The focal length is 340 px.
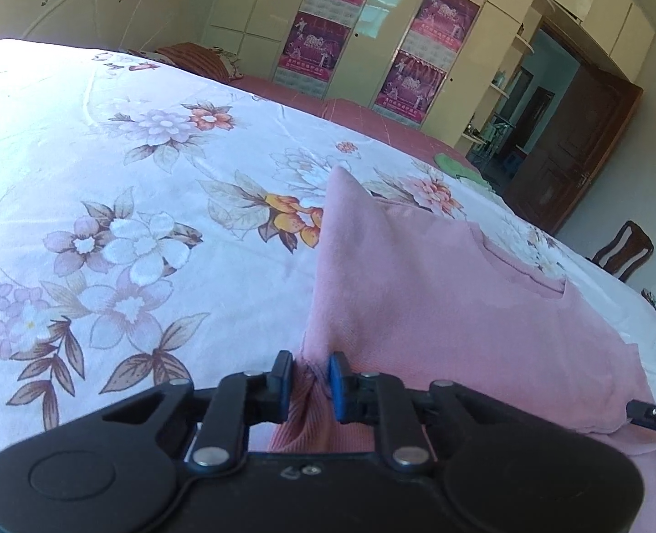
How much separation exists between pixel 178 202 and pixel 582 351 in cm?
39.9

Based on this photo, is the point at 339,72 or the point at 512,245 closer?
the point at 512,245

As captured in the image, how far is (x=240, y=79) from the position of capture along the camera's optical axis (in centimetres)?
161.6

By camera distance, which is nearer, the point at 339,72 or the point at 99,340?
the point at 99,340

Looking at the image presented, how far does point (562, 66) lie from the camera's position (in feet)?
10.324

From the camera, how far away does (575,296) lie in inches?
14.58

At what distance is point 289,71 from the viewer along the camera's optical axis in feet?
6.851

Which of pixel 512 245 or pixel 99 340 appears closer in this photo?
pixel 99 340

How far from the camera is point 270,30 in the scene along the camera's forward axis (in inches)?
74.79

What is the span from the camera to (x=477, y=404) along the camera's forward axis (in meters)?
0.084

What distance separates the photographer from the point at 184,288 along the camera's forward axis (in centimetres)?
16.9

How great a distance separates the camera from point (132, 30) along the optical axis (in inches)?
39.95

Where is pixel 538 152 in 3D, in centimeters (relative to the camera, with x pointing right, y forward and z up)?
(220.3, 290.0, 120.1)

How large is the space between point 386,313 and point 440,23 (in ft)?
8.140

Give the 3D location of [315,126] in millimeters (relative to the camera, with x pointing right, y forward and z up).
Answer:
(-16, 418, 183)

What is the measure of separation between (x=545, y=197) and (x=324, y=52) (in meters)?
2.354

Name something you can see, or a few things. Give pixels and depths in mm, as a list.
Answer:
- flowery bedsheet [94,175]: 199 mm

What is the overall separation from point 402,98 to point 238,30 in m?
1.266
